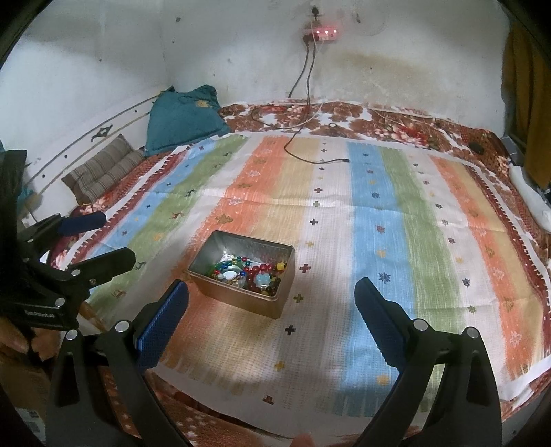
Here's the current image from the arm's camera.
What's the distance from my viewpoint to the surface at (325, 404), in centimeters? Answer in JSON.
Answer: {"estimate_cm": 18.2}
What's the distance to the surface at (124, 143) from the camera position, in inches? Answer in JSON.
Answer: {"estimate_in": 30.8}
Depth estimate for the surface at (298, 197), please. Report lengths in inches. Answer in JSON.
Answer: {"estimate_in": 19.6}
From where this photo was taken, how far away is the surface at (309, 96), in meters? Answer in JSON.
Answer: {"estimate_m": 0.966}
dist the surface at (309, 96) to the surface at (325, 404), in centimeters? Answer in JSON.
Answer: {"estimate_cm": 120.1}
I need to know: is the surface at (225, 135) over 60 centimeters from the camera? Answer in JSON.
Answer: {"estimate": true}
